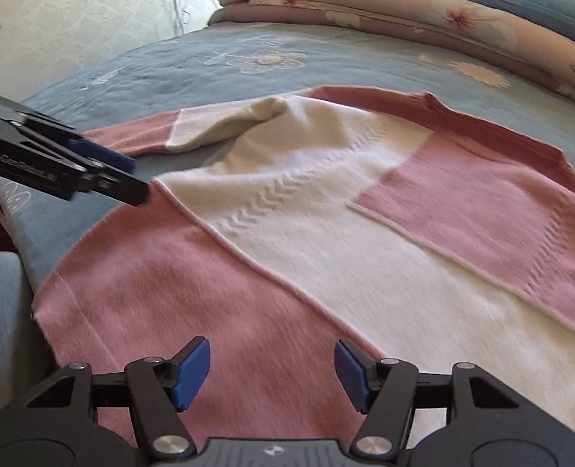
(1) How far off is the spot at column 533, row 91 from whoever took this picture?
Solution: I'd say 59.9 centimeters.
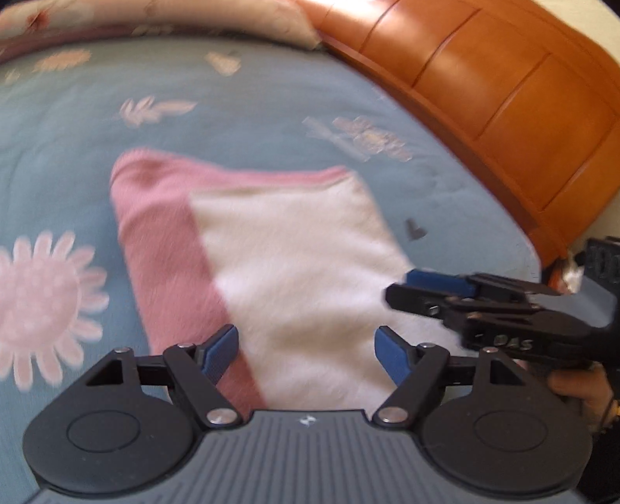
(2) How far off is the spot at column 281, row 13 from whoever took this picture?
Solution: I'd say 71.6 centimeters.
